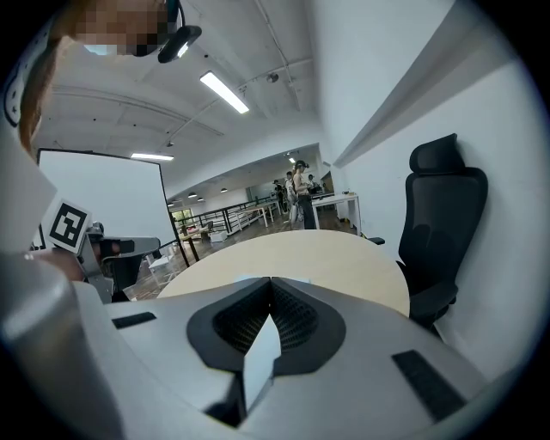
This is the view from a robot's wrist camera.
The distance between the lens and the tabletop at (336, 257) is 0.5m.
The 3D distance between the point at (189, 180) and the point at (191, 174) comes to 0.2m.
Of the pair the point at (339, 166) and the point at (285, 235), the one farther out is the point at (339, 166).
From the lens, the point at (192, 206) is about 4.8m away.
